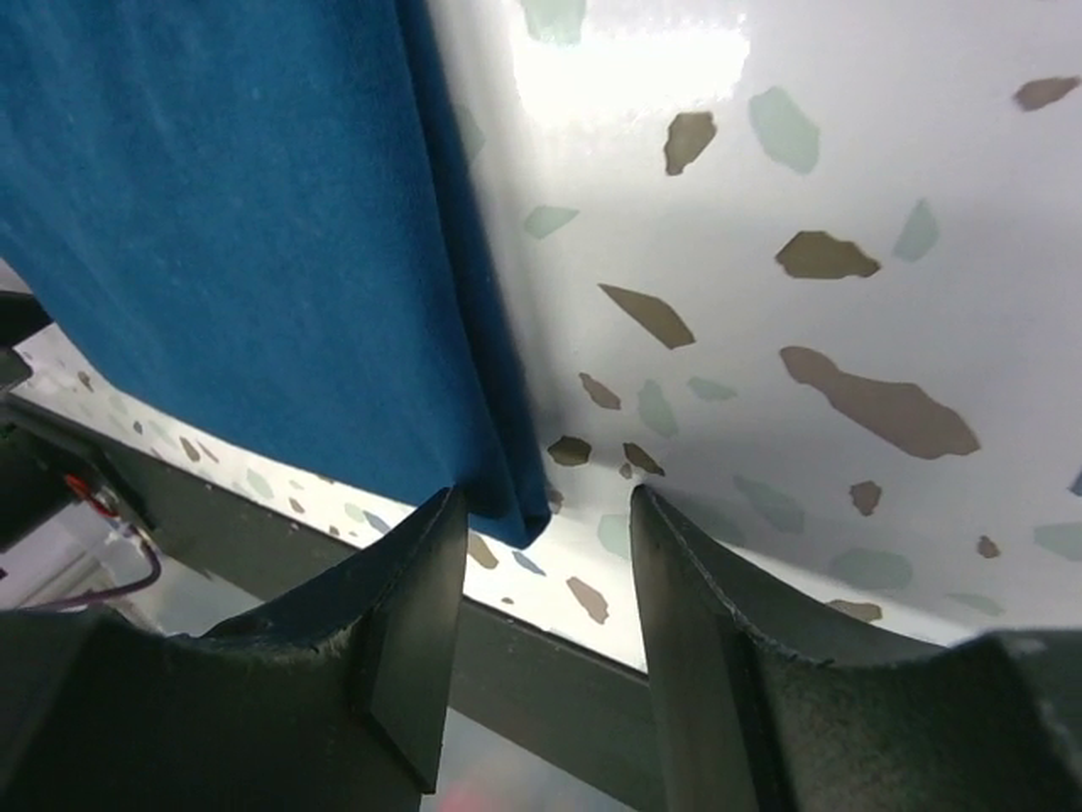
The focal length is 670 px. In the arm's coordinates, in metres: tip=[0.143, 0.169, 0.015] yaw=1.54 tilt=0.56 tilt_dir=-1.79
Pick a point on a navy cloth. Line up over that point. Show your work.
Navy cloth: at (239, 212)
Going straight down, the gripper lands at: (572, 465)
Error right in the image ≈ -0.073 m
Error up in the image ≈ 0.051 m
Image right, in the arm's axes = (cos(yaw), sin(yaw)) = (cos(1.54), sin(1.54)) = (0.031, 1.000)
Image up, in the arm's axes = (-sin(yaw), cos(yaw)) = (-1.000, 0.031)
Move = error right · image right + error up · image up = -0.073 · (0.031, 1.000) + 0.051 · (-1.000, 0.031) = (-0.053, -0.071) m
Goal = tip + move = (0.143, 0.169) + (-0.053, -0.071) = (0.090, 0.098) m
Distance to move = √((-0.053)² + (-0.071)²) = 0.089 m
Lined up before the move (within 0.02 m)? 0.089 ≥ 0.02, so no
